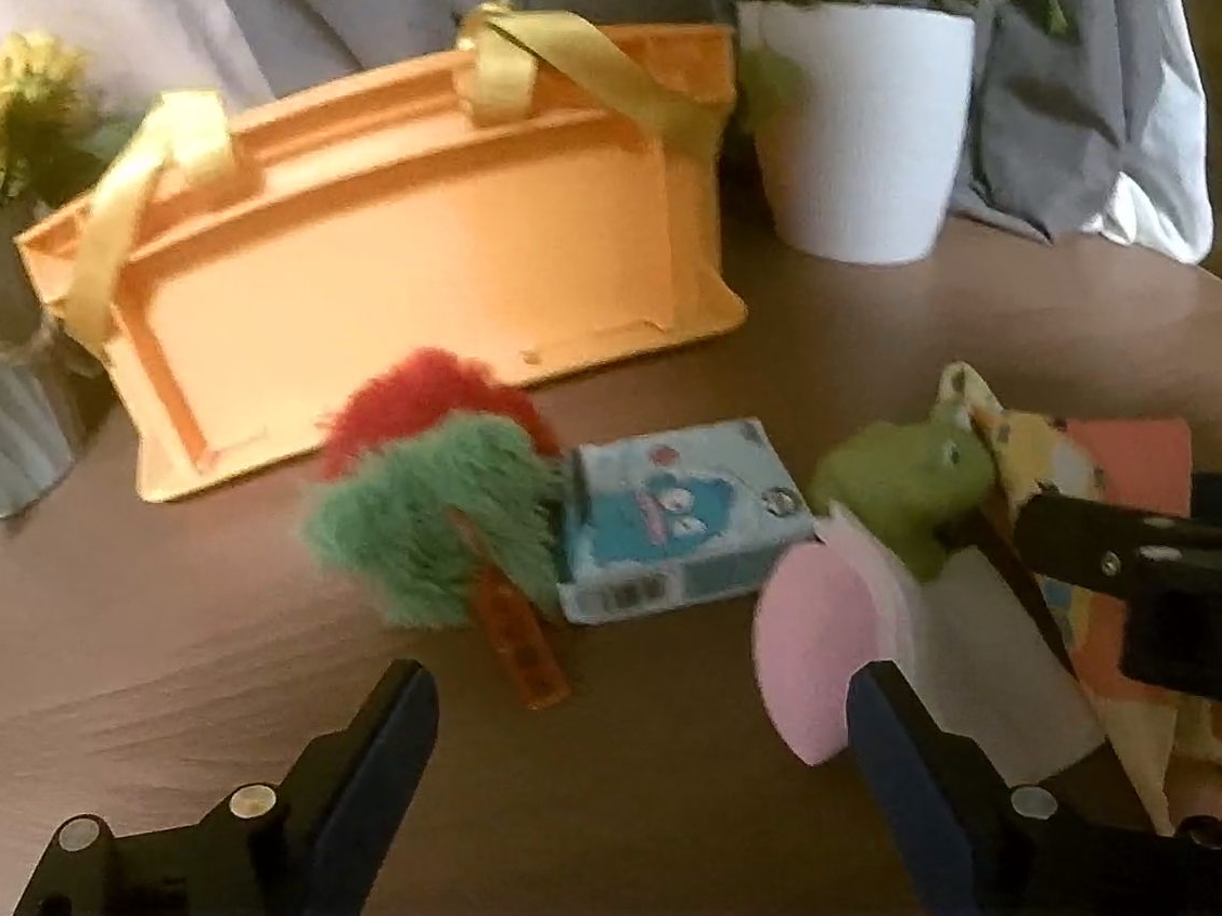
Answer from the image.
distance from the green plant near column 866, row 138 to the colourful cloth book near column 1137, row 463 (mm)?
242 mm
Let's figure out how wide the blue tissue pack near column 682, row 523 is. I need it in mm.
67 mm
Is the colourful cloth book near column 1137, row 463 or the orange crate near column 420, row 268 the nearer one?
the colourful cloth book
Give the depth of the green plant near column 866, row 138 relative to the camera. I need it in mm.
305 mm
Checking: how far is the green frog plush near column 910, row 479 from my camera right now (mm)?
172 mm
